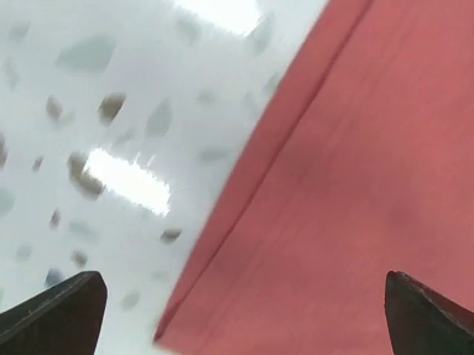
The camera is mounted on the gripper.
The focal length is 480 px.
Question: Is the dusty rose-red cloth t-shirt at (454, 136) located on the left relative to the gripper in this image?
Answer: No

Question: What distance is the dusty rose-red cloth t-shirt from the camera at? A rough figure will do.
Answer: About 21 centimeters.

